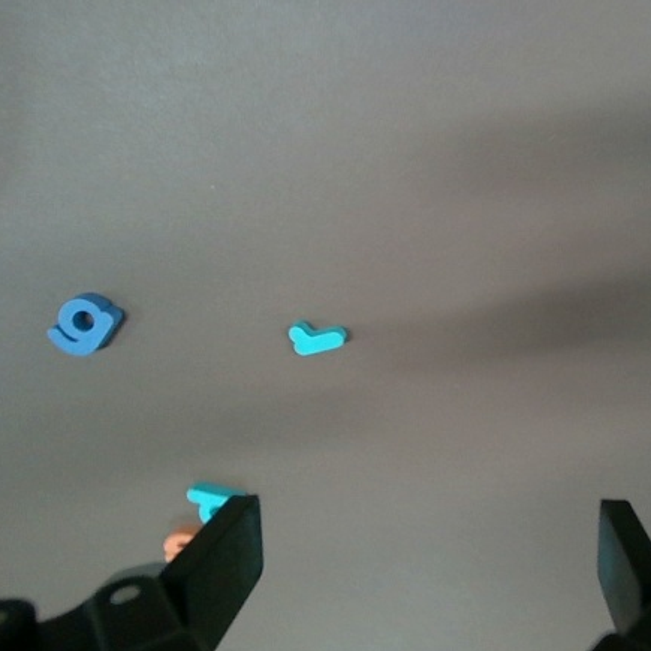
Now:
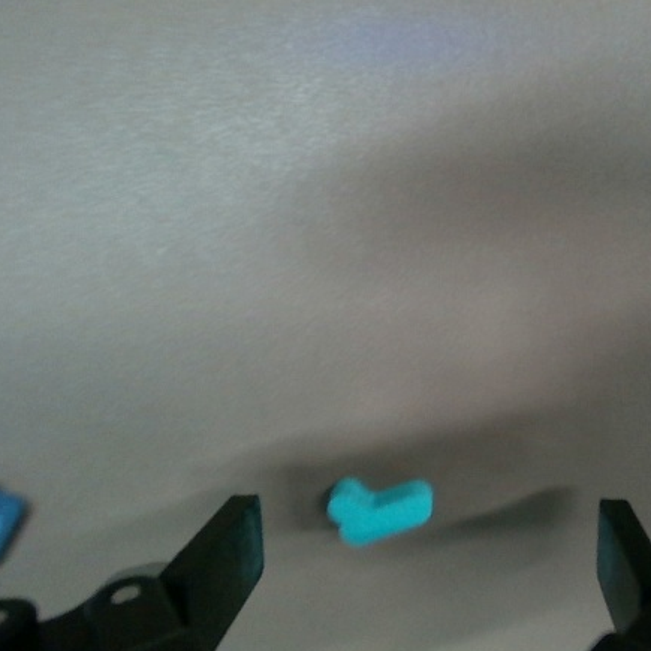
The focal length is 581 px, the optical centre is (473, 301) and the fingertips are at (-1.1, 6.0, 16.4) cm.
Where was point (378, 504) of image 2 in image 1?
[316, 335]
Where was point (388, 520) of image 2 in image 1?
[321, 343]
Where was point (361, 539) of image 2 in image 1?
[306, 351]
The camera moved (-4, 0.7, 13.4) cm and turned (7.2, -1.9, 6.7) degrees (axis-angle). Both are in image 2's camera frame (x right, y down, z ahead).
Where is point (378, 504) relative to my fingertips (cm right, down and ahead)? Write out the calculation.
Match in image 1: (316, 335)
Lens distortion: small
Without the rotation = (316, 335) rotated by (-7.2, 1.9, -6.7) degrees = (343, 426)
Disparity in y = 426 − 504 = -78 px
Pixels from centre = 426 − 301 = 125 px
Depth = (focal length × move down − pixels from centre × move ahead) ÷ disparity = (581 × 0.7 − 125 × 13.4) ÷ (-78) = (406.7 − 1675) ÷ (-78) = -1268.3 ÷ (-78) = 16.3 cm
Right of the camera = (x − centre x) × depth ÷ focal length = (378 − 473) × 16.3 ÷ 581 = -2.7 cm
Down from the camera = (y − centre y) × depth ÷ focal length = (504 − 301) × 16.3 ÷ 581 = 5.7 cm
Offset = (right, down, depth) − fingertips = (-2.7, 5.7, 16.3) − (-1.1, 6.0, 16.4) = (-1.6, -0.3, -0.1) cm
Between the fingers? yes
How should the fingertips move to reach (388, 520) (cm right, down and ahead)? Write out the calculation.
Match in image 1: (321, 343)
Lens distortion: small
Without the rotation = (321, 343) rotated by (-7.2, 1.9, -6.7) degrees = (349, 433)
Disparity in y = 433 − 520 = -87 px
Pixels from centre = 433 − 301 = 132 px
Depth = (focal length × move down − pixels from centre × move ahead) ÷ disparity = (581 × 0.7 − 132 × 13.4) ÷ (-87) = (406.7 − 1768.8) ÷ (-87) = -1362.1 ÷ (-87) = 15.7 cm
Right of the camera = (x − centre x) × depth ÷ focal length = (388 − 473) × 15.7 ÷ 581 = -2.3 cm
Down from the camera = (y − centre y) × depth ÷ focal length = (520 − 301) × 15.7 ÷ 581 = 5.9 cm
Offset = (right, down, depth) − fingertips = (-2.3, 5.9, 15.7) − (-1.1, 6.0, 16.4) = (-1.2, -0.1, -0.7) cm
Between the fingers? yes
